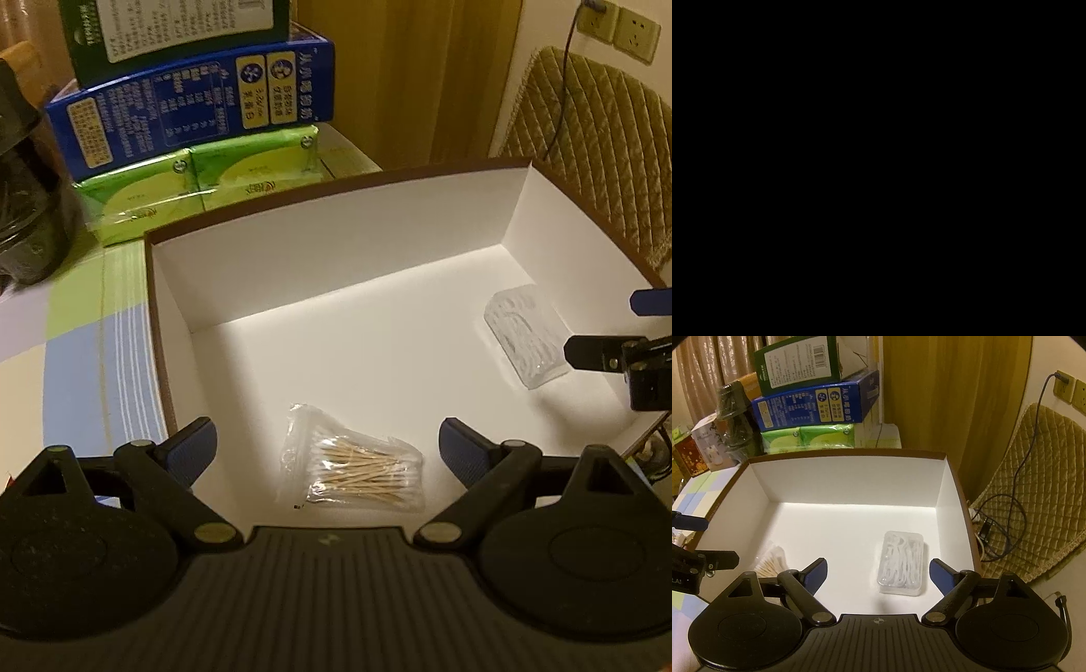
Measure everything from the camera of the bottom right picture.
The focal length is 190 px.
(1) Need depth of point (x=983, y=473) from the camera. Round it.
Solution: About 72 centimetres
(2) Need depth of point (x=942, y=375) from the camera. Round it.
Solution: About 44 centimetres
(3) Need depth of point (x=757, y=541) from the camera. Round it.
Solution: About 30 centimetres
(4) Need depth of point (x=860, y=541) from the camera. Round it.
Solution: About 30 centimetres
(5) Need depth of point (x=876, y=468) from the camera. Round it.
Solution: About 28 centimetres
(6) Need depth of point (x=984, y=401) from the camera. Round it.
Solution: About 48 centimetres
